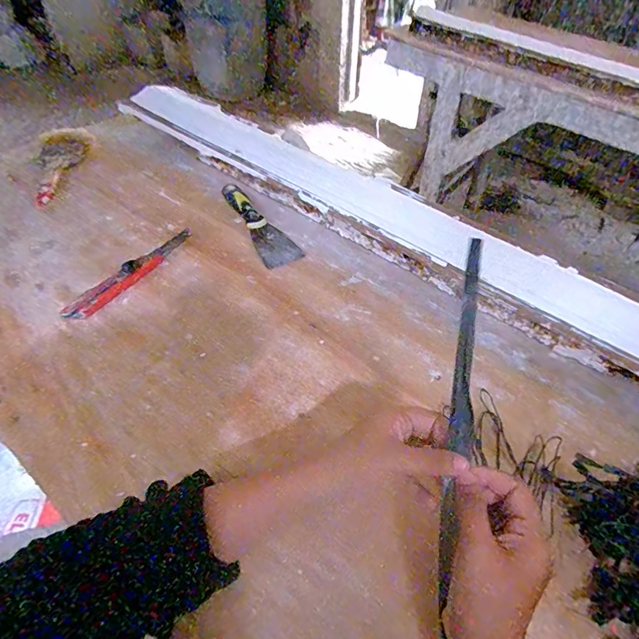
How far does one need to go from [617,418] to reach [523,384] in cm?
9.9

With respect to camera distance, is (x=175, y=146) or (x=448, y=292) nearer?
(x=448, y=292)

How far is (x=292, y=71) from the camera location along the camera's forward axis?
8.322 feet

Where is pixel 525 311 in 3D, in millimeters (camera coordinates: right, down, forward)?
(236, -9, 484)

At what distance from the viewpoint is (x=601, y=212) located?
6.417ft

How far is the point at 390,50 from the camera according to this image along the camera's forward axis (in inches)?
51.82

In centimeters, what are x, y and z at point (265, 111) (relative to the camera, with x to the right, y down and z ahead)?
(-32.5, -127.5, 264.8)

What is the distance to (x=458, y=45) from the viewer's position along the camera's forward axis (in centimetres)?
119.3

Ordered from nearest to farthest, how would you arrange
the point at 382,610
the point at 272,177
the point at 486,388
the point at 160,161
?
the point at 382,610 < the point at 486,388 < the point at 272,177 < the point at 160,161

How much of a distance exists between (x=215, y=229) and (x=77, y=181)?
0.836ft

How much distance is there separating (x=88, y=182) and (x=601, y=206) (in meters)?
2.120

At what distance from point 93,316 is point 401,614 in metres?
0.436

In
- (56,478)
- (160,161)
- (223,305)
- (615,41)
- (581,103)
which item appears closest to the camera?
(56,478)

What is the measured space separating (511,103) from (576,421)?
1.021m

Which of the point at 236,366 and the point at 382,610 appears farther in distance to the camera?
the point at 236,366

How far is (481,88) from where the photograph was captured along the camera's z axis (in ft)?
3.924

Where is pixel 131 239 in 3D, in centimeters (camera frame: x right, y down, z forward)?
(-25.3, -10.8, 59.6)

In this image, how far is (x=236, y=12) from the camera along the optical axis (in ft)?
7.852

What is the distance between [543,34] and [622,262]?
107.2 cm

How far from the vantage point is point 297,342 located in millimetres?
499

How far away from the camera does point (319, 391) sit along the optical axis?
1.506 feet

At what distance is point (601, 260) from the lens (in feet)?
6.598
